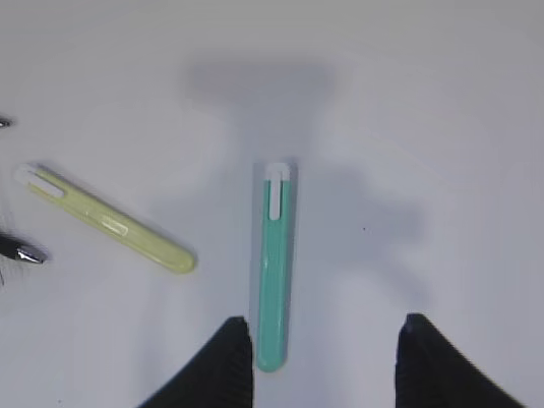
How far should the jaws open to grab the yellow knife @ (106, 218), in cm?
Probably around 1.7 cm.
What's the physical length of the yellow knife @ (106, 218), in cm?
Approximately 12.8 cm.
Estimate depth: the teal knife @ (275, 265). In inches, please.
11.8 in, roughly.
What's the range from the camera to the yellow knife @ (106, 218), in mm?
Around 312 mm.
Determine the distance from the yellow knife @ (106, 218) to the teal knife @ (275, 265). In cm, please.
Best guess: 11.1 cm.
